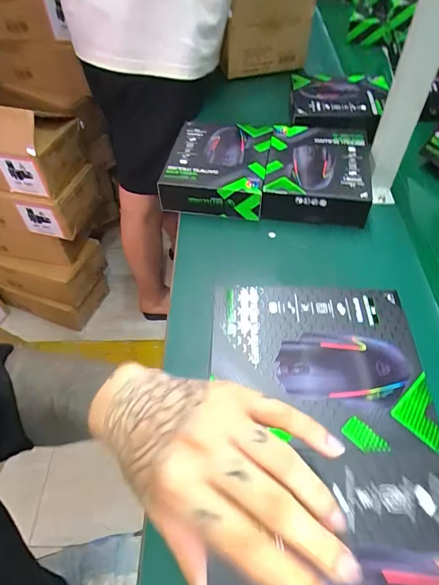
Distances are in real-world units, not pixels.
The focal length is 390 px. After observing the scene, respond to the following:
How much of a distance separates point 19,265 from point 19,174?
1.090 feet

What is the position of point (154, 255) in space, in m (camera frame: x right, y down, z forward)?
(-0.192, -0.111, 1.162)

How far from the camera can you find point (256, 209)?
586 mm

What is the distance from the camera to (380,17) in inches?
37.70

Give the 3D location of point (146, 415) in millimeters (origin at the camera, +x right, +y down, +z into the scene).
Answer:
(-43, 72, 228)

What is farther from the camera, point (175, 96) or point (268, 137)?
point (175, 96)

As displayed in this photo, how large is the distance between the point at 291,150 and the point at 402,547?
54.5 cm

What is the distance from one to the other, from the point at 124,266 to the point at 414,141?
1.009 meters

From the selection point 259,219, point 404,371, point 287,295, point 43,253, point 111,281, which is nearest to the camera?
point 404,371

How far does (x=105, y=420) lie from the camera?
249mm

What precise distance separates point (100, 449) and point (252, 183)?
838 mm

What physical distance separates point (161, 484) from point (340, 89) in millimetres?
756

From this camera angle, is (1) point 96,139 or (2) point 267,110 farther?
(1) point 96,139

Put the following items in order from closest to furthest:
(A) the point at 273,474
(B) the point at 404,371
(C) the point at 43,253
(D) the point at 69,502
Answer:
1. (A) the point at 273,474
2. (B) the point at 404,371
3. (D) the point at 69,502
4. (C) the point at 43,253

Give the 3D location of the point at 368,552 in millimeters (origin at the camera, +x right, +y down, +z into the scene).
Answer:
(83, 145, 219)

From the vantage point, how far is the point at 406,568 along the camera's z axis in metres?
0.218

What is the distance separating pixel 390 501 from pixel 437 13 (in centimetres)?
50.6

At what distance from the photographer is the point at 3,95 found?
3.668ft

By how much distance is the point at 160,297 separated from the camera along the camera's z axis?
4.262 feet

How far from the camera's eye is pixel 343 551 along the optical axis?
187 millimetres

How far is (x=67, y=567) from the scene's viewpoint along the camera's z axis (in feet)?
1.522

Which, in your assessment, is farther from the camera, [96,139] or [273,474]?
[96,139]

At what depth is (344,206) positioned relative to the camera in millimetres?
563
